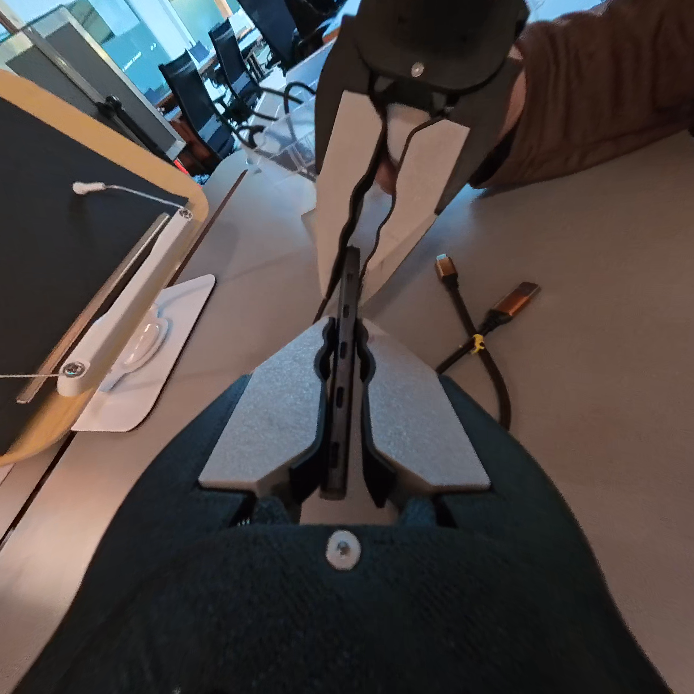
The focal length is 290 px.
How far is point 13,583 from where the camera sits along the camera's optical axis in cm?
26.2

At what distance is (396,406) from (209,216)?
2.056ft

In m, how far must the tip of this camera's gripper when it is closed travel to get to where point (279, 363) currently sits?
0.060

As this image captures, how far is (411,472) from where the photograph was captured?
0.217 ft

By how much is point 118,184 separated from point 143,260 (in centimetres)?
9.4

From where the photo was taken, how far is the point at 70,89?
63.5 cm

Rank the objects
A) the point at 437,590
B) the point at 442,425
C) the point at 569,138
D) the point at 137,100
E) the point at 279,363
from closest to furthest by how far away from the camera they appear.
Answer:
the point at 437,590
the point at 442,425
the point at 279,363
the point at 569,138
the point at 137,100

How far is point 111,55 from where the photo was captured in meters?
4.572

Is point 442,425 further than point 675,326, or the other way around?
point 675,326

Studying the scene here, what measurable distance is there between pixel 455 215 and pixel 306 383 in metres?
0.236

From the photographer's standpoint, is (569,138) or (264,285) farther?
(264,285)

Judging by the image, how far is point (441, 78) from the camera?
133 mm

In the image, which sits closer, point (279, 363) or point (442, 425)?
point (442, 425)

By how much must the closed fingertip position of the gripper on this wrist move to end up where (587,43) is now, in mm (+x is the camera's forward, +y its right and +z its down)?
(34, 155, -180)

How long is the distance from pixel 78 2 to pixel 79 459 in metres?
7.785

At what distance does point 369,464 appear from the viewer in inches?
2.89

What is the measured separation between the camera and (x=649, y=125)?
0.663ft

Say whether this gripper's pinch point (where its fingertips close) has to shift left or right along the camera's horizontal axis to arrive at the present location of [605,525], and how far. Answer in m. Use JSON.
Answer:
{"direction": "right", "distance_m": 0.106}

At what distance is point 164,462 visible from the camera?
0.224 feet

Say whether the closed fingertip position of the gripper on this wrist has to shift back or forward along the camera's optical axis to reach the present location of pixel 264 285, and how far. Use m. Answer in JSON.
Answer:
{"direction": "forward", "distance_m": 0.189}

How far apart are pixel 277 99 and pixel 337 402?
1.457ft

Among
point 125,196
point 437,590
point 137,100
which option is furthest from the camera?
point 137,100

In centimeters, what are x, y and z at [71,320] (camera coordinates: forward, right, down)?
(23.9, -22.6, -2.2)

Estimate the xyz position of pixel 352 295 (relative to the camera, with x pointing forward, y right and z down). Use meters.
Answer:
(0.139, 0.003, -0.025)

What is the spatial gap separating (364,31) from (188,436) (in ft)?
0.613

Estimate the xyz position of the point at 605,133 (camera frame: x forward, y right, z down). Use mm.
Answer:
(207, 184, -152)

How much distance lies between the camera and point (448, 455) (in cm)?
7.0
